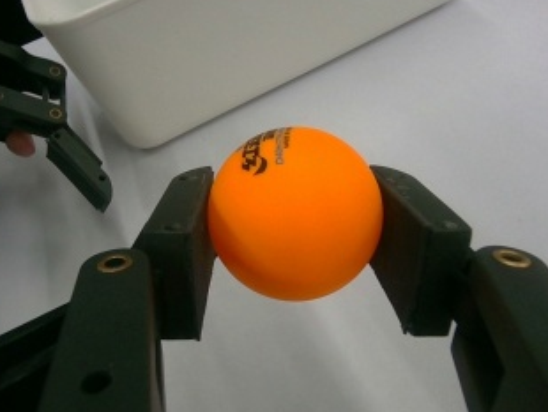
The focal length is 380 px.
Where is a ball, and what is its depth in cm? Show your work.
Position in the image: (294, 213)
Edges: (241, 145), (349, 280)
Size in pixels = √((349 − 241)² + (280 − 145)²) = 173 px
Physical size ≈ 4.1 cm
Distance from the camera = focal length × physical size / size in pixels = 380 × 4.1 / 173 = 9.0 cm
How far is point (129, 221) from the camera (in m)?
0.219
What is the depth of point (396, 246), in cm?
8.8
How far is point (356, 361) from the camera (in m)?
0.156
